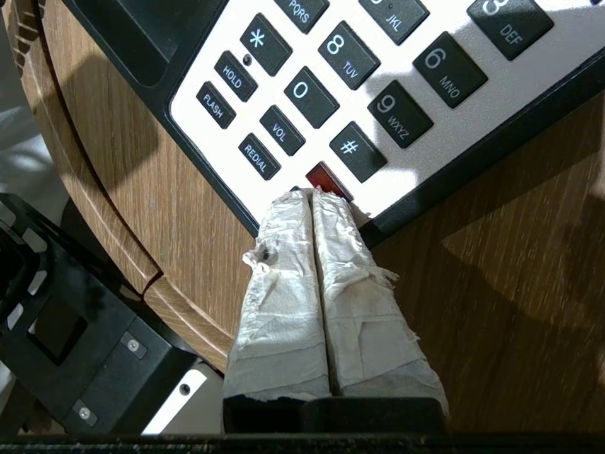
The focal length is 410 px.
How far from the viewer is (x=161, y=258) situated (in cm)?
20.4

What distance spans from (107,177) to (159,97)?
0.270 feet

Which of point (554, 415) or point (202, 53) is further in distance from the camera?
point (554, 415)

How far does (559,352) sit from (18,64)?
27.2cm

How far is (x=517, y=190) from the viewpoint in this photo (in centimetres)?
13.9

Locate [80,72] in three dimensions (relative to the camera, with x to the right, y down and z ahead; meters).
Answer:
(-0.109, -0.075, 0.190)

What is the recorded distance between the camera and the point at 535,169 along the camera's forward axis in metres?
0.14

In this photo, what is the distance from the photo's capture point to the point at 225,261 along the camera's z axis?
19.0cm

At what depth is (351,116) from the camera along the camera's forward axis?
0.369 ft

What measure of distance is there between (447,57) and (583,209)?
0.07m

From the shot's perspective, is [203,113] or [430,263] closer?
[203,113]

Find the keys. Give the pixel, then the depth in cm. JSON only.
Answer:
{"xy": [349, 57], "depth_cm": 10.6}

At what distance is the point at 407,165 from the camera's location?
0.11 metres

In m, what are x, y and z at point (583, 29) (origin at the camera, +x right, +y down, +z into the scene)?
(0.056, -0.039, 0.085)

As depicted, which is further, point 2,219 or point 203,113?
point 2,219

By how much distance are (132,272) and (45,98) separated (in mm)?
101

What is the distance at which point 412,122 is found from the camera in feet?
0.34

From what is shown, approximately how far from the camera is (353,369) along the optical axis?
7.4cm
